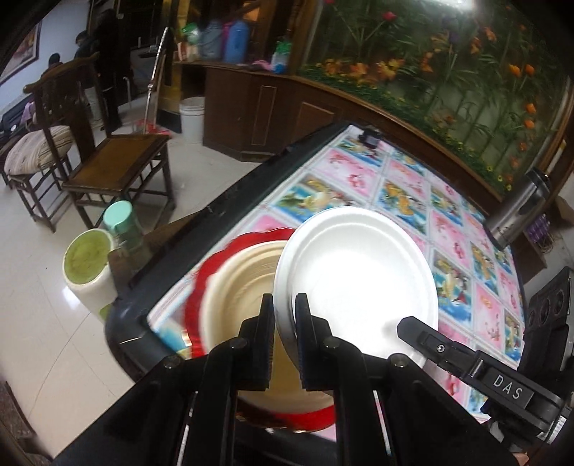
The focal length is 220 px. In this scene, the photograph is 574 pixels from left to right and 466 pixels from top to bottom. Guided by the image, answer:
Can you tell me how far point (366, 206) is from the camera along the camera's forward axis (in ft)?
1.260

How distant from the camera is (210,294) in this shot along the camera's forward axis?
156 mm

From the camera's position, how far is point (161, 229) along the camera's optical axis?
0.548 m

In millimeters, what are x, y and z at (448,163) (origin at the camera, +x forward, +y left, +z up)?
(1022, -1008, 486)

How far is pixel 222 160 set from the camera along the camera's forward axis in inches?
61.97

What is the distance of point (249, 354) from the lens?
7.7 cm

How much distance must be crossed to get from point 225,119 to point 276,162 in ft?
4.285

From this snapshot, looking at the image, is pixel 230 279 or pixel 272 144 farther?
pixel 272 144

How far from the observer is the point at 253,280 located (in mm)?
184

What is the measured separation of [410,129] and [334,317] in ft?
4.400

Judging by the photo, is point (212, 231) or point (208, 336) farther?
point (212, 231)

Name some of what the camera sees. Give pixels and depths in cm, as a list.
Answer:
- patterned tablecloth (452, 229): 42.7 cm
- red tray (201, 283): 18.2 cm
- tan plate (244, 283): 17.9 cm

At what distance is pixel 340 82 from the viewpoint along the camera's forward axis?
106.9 cm

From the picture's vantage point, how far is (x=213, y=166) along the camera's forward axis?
150.7 cm

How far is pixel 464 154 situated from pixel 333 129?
107.8 centimetres

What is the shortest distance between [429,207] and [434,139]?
3.196ft

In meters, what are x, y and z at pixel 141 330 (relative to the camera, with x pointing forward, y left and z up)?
(0.178, 0.145, -0.089)

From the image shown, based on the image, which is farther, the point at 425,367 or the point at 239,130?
the point at 239,130
